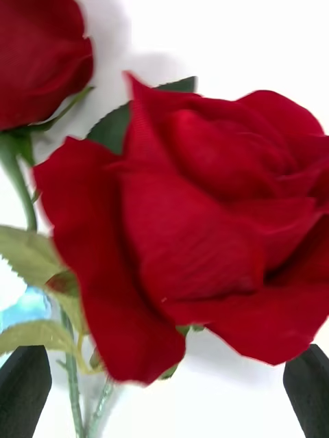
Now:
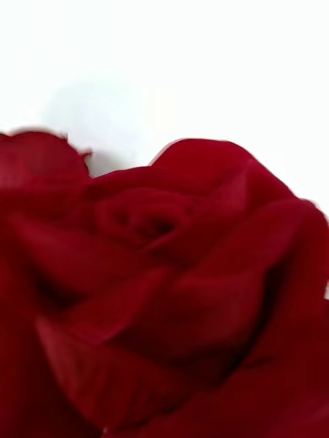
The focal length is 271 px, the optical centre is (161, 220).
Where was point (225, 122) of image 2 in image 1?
out of view
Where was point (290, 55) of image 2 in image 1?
out of view
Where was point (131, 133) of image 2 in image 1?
out of view
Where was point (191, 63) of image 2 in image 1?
out of view
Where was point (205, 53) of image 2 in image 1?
out of view
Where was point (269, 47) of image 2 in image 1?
out of view
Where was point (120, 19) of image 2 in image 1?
out of view
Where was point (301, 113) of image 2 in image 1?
out of view
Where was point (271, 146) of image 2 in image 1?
out of view
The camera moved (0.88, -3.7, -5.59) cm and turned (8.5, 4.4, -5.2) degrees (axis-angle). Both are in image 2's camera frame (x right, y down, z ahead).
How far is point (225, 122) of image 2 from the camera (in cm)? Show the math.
Match in image 1: out of view, so can't triangulate
Estimated depth ≈ 14.7 cm
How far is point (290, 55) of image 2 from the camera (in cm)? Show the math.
Match in image 1: out of view, so can't triangulate
Estimated depth ≈ 13.3 cm
